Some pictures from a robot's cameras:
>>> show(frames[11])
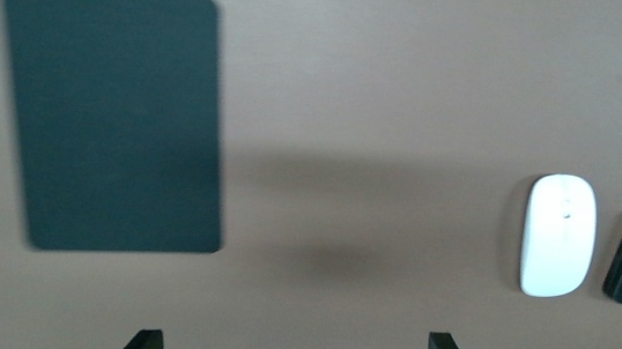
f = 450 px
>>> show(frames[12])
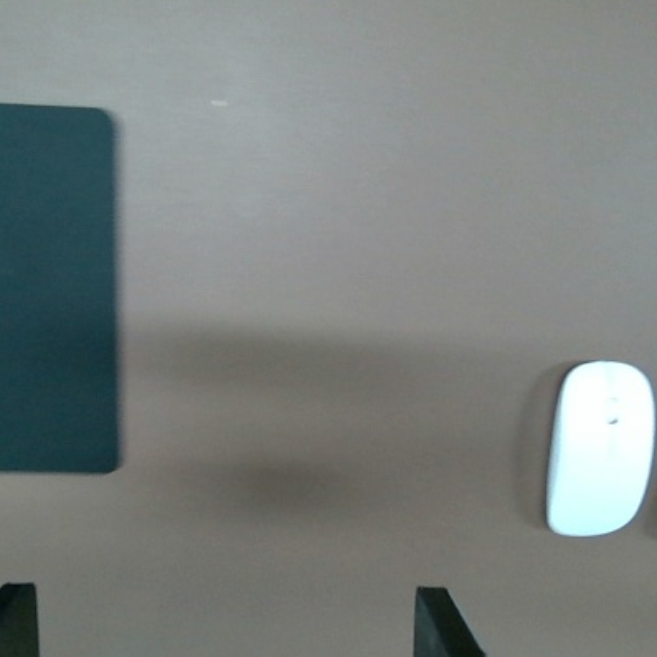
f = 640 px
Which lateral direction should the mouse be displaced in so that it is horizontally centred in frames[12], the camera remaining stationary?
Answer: Left
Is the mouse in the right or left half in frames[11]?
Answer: Right
